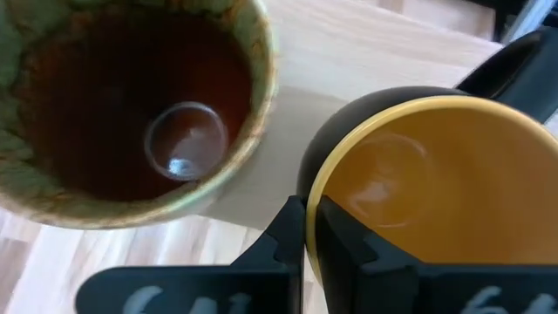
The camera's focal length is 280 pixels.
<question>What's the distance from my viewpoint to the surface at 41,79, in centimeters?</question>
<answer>10.8 cm</answer>
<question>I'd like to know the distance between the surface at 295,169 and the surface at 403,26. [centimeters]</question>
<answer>15.0 cm</answer>
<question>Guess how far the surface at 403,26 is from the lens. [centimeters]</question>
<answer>23.0 cm</answer>
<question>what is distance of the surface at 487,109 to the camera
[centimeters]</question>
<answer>9.2 cm</answer>
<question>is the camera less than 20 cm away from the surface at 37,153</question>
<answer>Yes</answer>
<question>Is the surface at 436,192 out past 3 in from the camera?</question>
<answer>Yes</answer>
